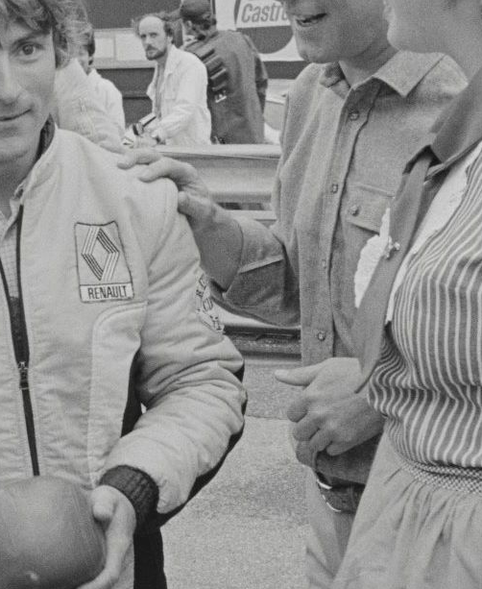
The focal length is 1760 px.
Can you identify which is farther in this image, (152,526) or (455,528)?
(152,526)

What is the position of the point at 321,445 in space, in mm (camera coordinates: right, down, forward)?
(130, 245, 2855)

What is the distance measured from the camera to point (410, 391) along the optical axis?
7.30 feet

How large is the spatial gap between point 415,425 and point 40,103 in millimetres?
855

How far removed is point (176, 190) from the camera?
290 cm

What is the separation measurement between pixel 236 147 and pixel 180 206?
23.8ft

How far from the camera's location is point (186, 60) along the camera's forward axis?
13.9 m

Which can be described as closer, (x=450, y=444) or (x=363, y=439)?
(x=450, y=444)

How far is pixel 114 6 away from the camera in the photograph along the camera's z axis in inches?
744

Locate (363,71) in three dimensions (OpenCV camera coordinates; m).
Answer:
(0.21, -0.38, 3.03)

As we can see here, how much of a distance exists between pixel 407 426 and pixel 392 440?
7 cm

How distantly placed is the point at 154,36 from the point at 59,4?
1138cm

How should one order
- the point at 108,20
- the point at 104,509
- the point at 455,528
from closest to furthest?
the point at 455,528 < the point at 104,509 < the point at 108,20

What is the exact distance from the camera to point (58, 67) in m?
2.84

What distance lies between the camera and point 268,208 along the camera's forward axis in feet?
34.2

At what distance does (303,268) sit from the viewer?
10.3 feet

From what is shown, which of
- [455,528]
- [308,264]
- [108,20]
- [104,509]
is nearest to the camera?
[455,528]

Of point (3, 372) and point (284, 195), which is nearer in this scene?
point (3, 372)

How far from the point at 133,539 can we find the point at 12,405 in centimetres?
29

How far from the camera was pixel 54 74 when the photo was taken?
9.15 feet

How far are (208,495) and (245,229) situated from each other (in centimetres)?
455

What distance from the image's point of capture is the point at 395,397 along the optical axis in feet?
7.42

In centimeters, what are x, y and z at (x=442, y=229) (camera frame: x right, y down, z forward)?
(25, -8, 215)
